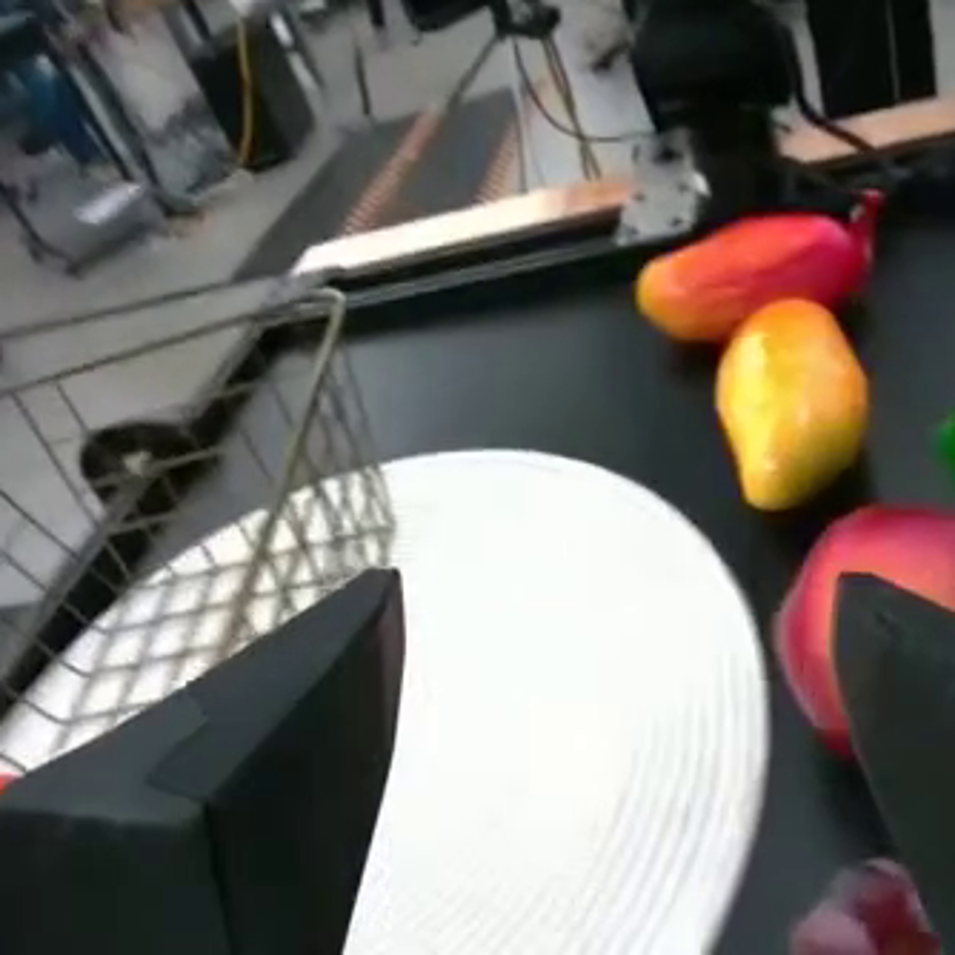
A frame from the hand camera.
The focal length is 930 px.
gripper advance to level with the plate at 558,613 (cm) = 24.5
gripper lateral delta to the plate at 558,613 (cm; count right as positive) = -0.2
